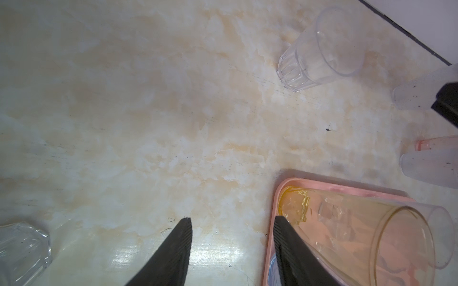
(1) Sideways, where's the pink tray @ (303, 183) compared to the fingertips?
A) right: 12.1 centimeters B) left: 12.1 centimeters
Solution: A
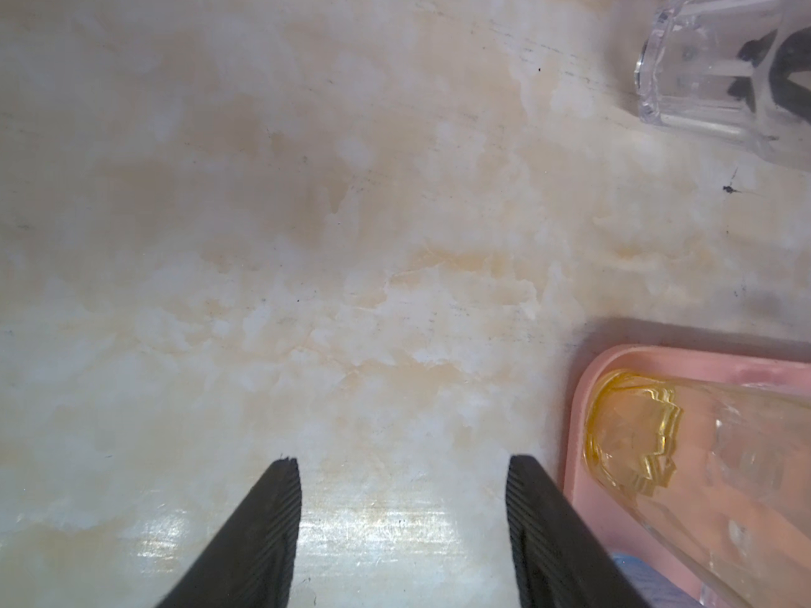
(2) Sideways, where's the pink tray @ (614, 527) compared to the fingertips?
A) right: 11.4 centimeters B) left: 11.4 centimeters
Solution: A
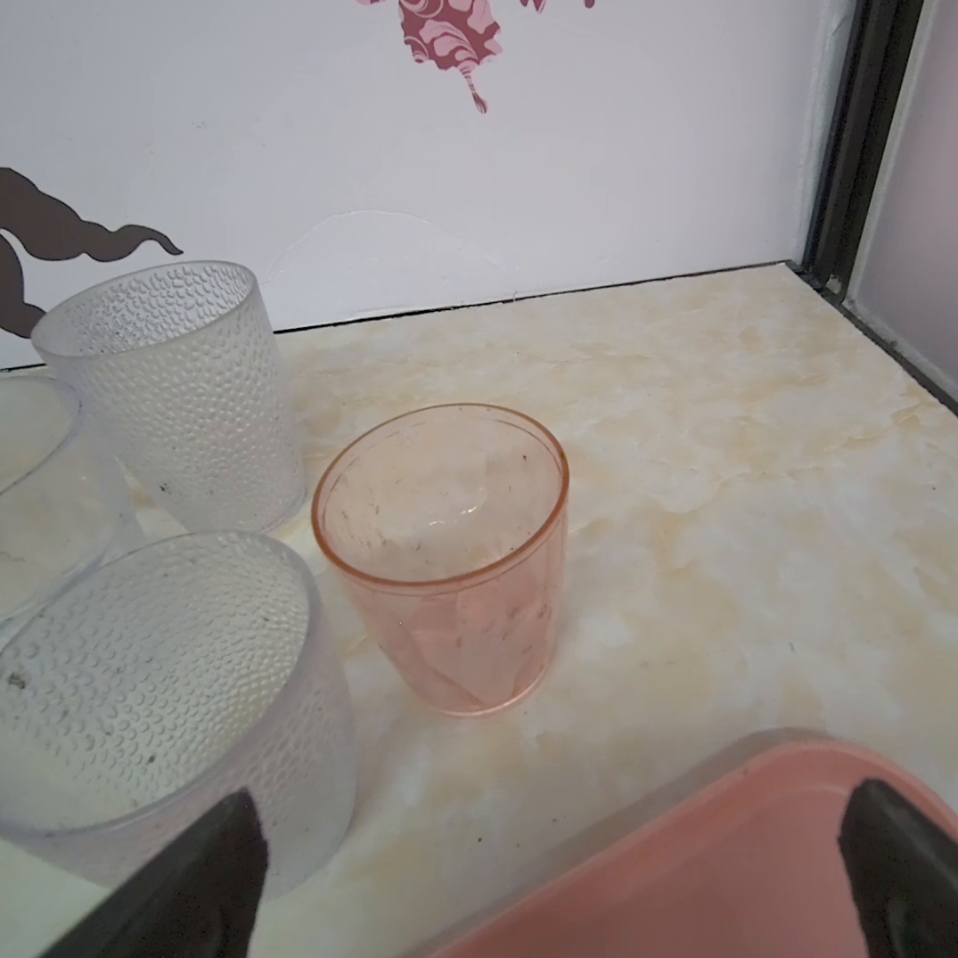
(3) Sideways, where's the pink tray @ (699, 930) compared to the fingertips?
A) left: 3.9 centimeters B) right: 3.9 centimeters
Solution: B
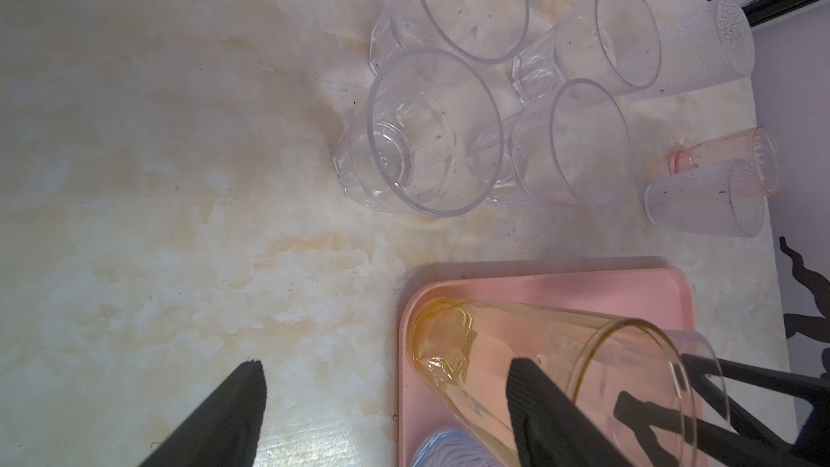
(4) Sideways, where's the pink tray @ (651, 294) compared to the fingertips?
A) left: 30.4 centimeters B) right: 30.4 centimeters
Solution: B
